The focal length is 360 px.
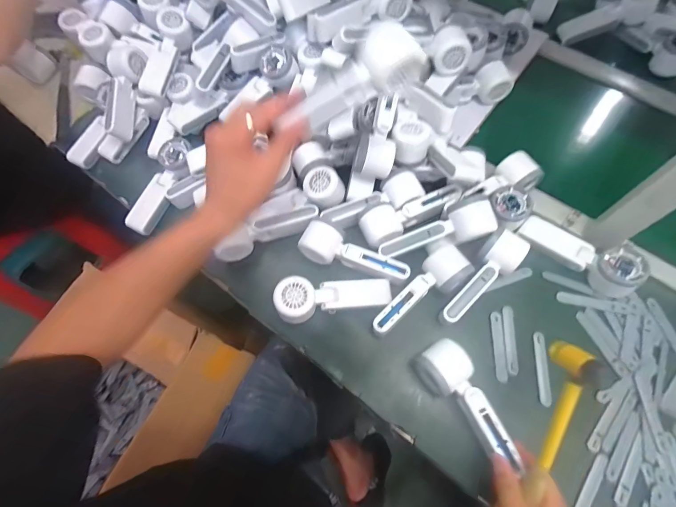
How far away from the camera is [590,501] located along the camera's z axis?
0.425 meters

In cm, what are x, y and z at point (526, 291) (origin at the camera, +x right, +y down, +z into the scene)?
(28.0, 5.6, 52.9)

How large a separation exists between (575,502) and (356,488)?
58.3 cm

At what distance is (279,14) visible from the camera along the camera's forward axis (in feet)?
1.923

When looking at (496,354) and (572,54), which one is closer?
(496,354)

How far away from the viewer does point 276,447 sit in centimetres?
56.9

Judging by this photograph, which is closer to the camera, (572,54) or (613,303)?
(613,303)

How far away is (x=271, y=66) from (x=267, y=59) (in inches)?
0.51

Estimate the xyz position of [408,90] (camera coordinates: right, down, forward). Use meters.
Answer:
(0.116, -0.269, 0.588)

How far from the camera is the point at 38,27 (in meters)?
0.720

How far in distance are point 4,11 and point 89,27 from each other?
0.435 m

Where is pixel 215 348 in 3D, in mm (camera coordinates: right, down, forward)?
(-254, 198, 739)

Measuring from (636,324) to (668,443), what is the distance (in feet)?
0.482

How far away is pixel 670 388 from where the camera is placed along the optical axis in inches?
18.30

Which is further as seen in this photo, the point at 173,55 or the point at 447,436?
the point at 173,55

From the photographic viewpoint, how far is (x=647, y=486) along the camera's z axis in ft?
1.400

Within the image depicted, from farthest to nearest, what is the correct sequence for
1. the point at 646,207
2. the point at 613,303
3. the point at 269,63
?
the point at 269,63 → the point at 613,303 → the point at 646,207

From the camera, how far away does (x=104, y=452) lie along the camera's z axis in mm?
761

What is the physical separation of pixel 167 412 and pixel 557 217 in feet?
2.599

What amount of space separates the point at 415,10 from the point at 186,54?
1.381 feet

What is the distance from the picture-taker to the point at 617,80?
70.5 centimetres

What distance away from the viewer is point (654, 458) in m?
0.438

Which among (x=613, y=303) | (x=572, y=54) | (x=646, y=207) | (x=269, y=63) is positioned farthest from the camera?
(x=572, y=54)
